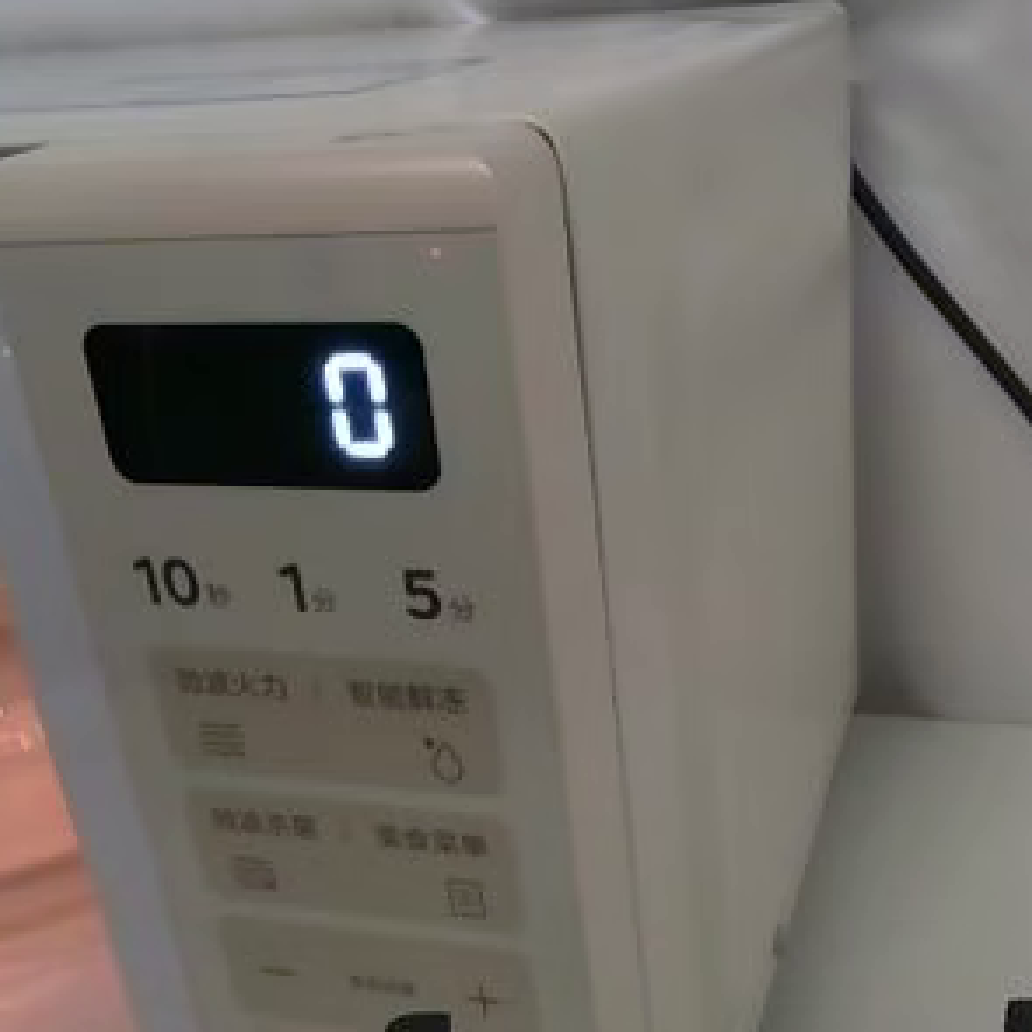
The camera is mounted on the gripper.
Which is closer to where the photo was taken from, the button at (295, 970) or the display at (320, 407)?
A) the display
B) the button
A)
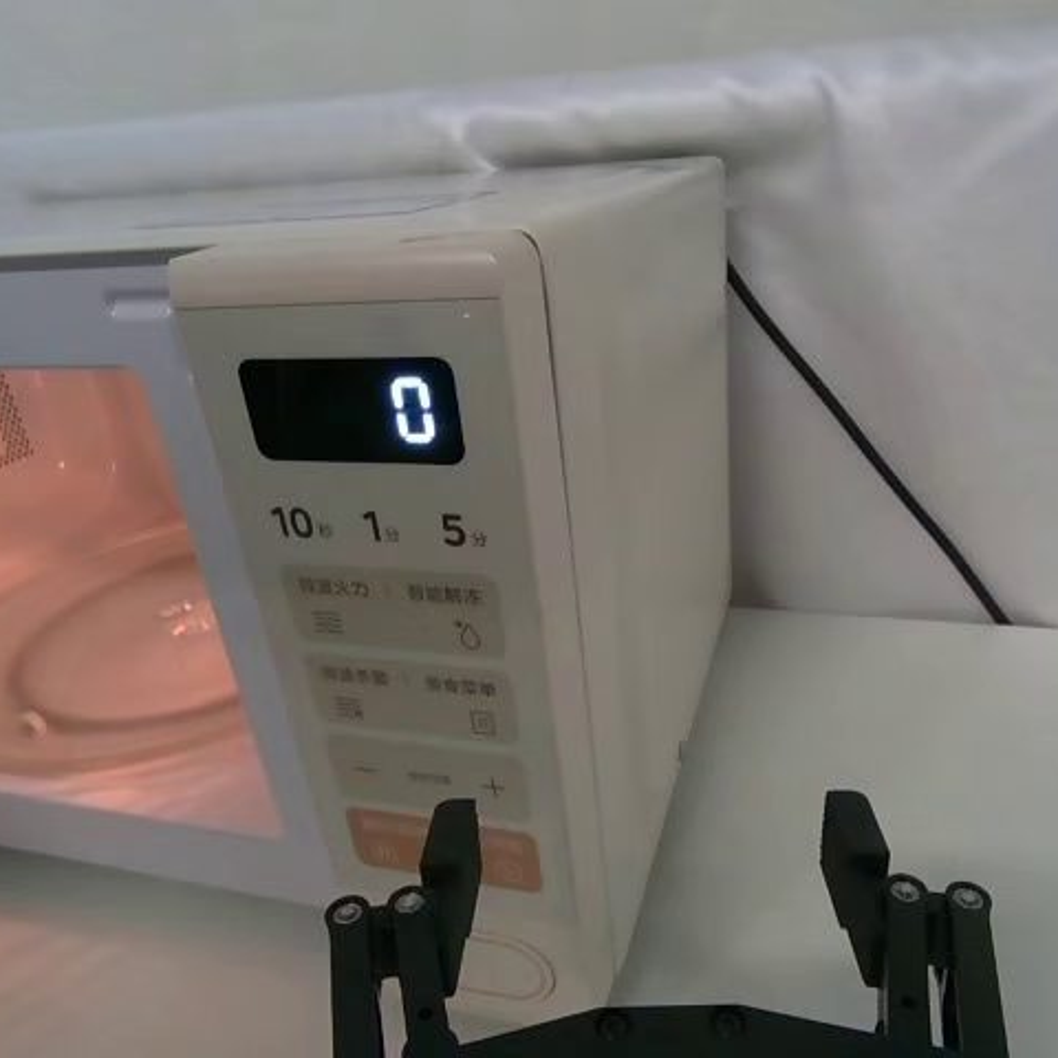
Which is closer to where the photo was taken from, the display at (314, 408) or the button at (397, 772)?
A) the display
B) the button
A)
